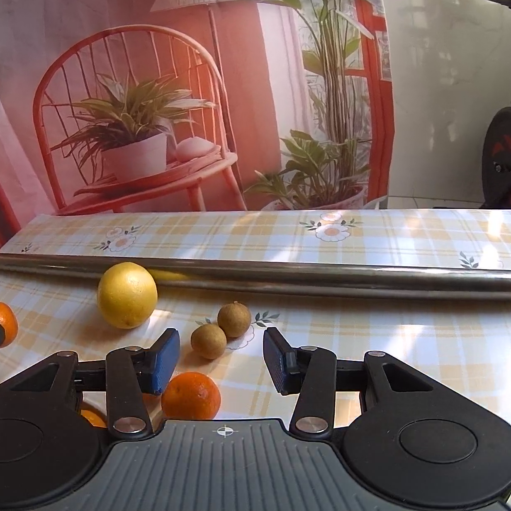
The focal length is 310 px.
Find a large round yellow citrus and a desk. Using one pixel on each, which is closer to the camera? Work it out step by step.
Large round yellow citrus: pixel (127, 295), depth ≈ 24.8 cm
Desk: pixel (402, 345), depth ≈ 20.0 cm
Compare the depths: 20.0 < 24.8
Closer: desk
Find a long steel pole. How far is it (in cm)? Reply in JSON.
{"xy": [276, 276], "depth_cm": 25.7}
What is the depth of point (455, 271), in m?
0.20
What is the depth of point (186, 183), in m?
0.68
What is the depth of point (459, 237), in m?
0.28
